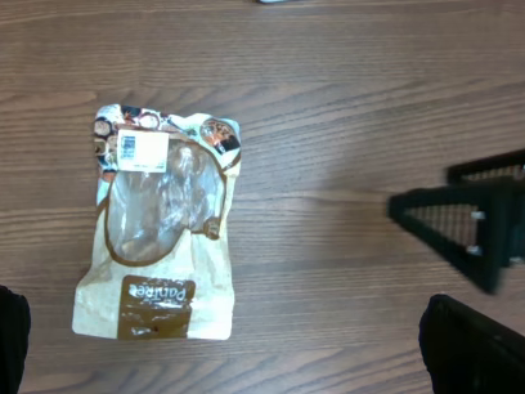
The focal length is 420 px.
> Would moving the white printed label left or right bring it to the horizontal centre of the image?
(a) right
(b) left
(a) right
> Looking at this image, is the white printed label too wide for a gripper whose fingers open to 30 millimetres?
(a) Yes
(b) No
(a) Yes
